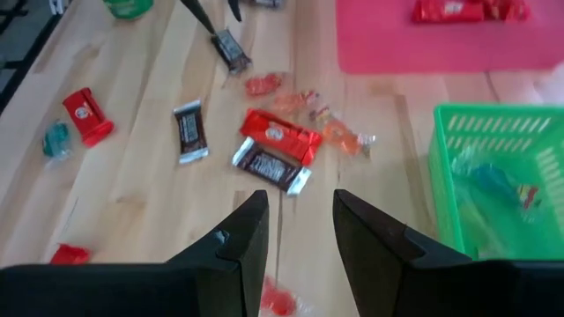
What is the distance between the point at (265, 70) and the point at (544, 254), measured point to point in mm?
Around 315 millimetres.
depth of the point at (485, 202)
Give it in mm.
About 242 millimetres.
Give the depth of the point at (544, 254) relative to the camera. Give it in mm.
I'd say 220 millimetres.
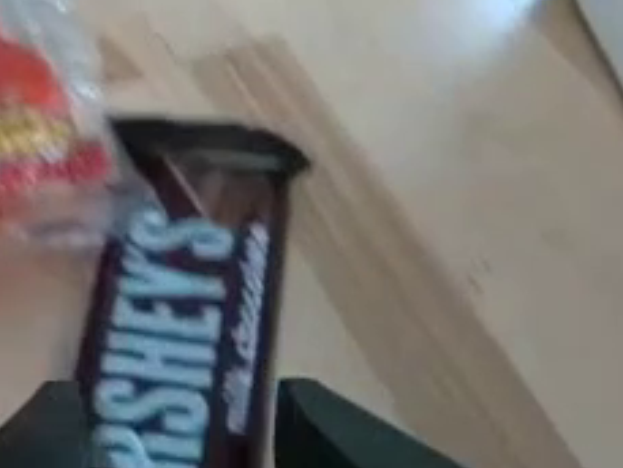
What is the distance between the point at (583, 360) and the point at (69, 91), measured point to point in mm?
Around 87 millimetres.
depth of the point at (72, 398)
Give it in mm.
About 94 millimetres.
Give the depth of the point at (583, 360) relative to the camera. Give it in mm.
I'd say 140 millimetres.
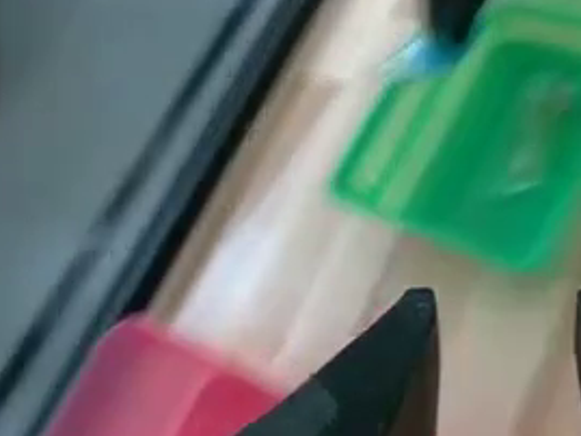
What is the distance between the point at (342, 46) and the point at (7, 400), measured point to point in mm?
Around 1505 millimetres.
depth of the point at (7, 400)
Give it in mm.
About 1713 millimetres.
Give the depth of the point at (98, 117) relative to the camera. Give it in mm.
I'd say 1997 millimetres.
